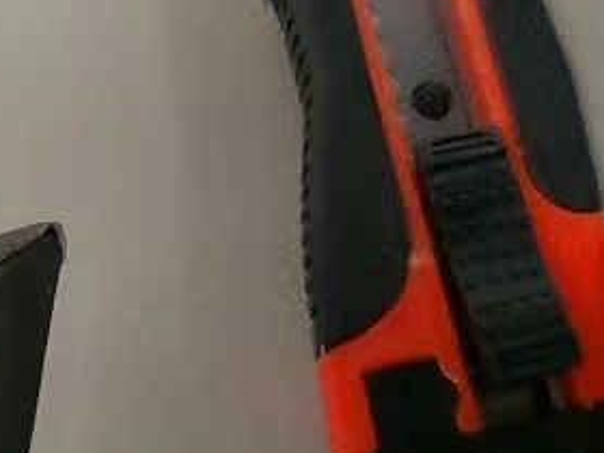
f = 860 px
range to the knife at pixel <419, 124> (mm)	108
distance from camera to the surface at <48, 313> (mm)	94
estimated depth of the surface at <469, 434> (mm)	99
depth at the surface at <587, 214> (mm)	105
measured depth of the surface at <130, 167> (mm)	116
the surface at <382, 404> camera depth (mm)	99
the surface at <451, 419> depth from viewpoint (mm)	99
